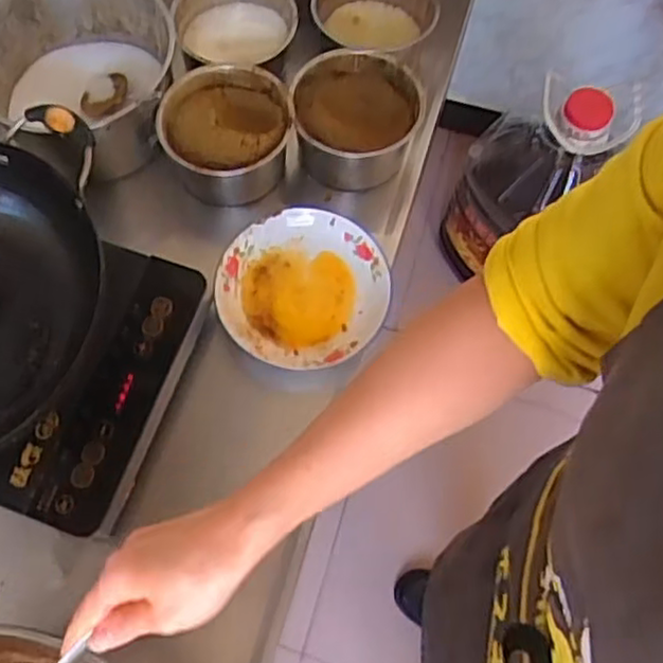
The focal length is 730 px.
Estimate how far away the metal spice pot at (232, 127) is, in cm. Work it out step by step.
Edge pixels: (223, 65), (224, 208)
Actual size ≈ 16.7 cm
Size in pixels = sqrt((224 - 223)^2 + (208 - 65)^2) = 143 px
Depth = focal length * actual size / size in pixels = 730 * 16.7 / 143 = 85.3 cm
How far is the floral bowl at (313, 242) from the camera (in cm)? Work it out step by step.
Edge pixels: (213, 288), (391, 288)
Actual size ≈ 19.3 cm
Size in pixels = 391 - 213 = 178 px
Depth = focal length * actual size / size in pixels = 730 * 19.3 / 178 = 79.2 cm
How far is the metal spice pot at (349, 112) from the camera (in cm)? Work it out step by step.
Edge pixels: (357, 51), (357, 192)
Actual size ≈ 16.5 cm
Size in pixels = 192 - 51 = 141 px
Depth = focal length * actual size / size in pixels = 730 * 16.5 / 141 = 85.4 cm
